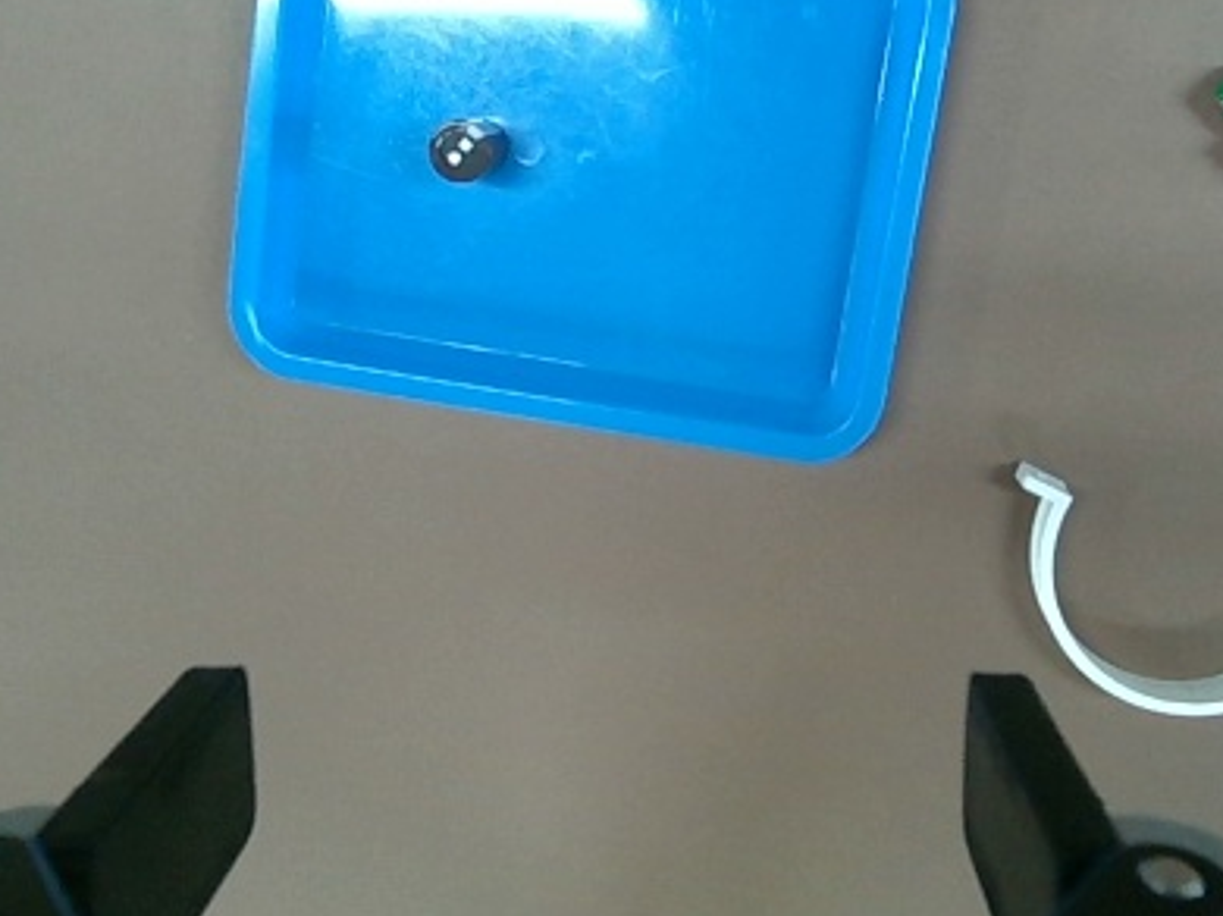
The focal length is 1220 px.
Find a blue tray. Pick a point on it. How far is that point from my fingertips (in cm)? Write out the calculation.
Where the fingertips would meet: at (607, 743), depth ≈ 16.4 cm
Blue tray: at (697, 79), depth ≈ 60.8 cm
Forward = object depth − fingertip depth = 60.8 − 16.4 = 44.4 cm
Right of the fingertips ≈ 1.7 cm
Down from the fingertips ≈ -16.4 cm
Distance = √(forward² + right² + down²) = √(44.4² + 1.7² + (-16.4)²) = 47.4 cm
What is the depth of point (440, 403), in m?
0.61
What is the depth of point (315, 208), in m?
0.63
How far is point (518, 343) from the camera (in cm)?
63.1
